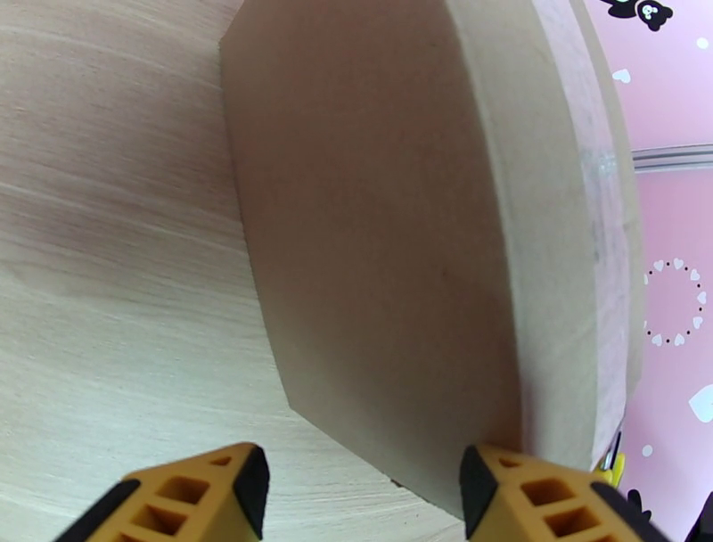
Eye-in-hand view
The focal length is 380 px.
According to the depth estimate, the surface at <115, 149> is 15.1 centimeters from the camera.
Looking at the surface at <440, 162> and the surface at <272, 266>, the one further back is the surface at <272, 266>.
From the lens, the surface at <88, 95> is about 13.7 centimeters away.
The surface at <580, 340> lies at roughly 9.3 centimeters from the camera.
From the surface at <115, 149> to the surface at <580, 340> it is 21.6 centimeters.
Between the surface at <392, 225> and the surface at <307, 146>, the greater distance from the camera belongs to the surface at <307, 146>.
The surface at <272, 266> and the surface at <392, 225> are 9.1 centimeters apart.
